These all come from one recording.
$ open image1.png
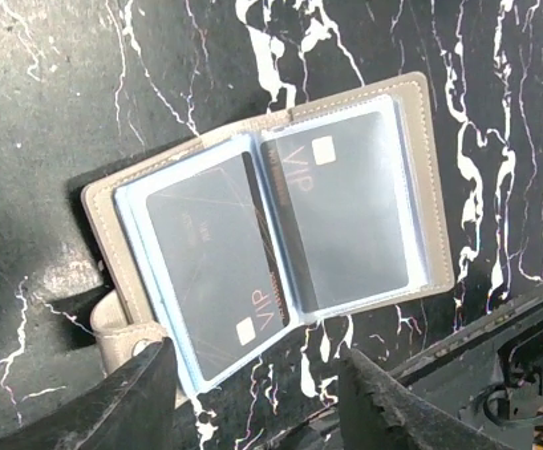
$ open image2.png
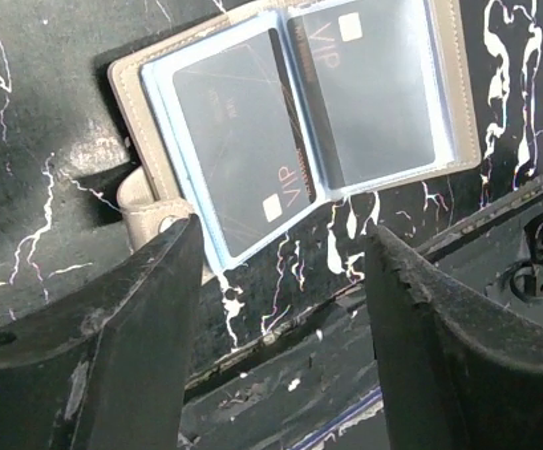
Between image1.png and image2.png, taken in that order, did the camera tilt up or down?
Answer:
Down
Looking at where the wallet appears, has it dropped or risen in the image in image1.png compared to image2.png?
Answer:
Dropped
